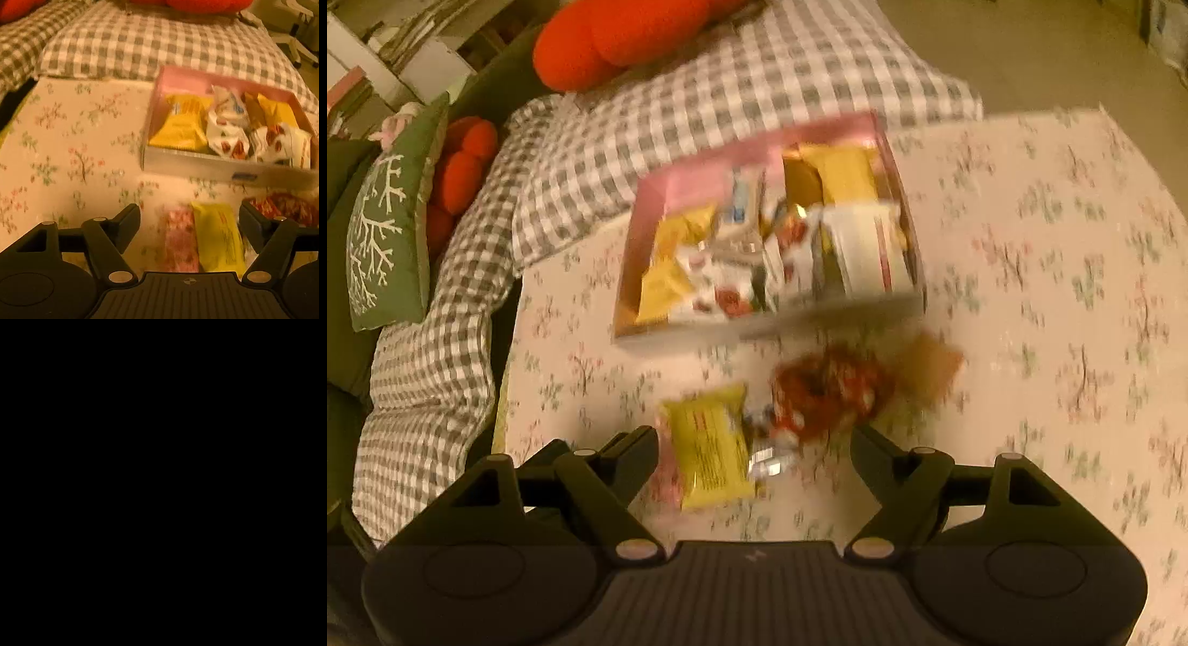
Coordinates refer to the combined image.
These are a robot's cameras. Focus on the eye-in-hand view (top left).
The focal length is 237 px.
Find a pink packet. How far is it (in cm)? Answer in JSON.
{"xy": [181, 236], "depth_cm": 21.1}
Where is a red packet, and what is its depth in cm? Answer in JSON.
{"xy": [282, 208], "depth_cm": 25.2}
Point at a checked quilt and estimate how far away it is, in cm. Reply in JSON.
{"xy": [139, 40], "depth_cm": 37.2}
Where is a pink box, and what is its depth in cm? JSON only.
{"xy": [177, 79], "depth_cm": 39.5}
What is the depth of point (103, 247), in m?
0.07
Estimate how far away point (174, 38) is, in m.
0.40
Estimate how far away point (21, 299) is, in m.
0.04
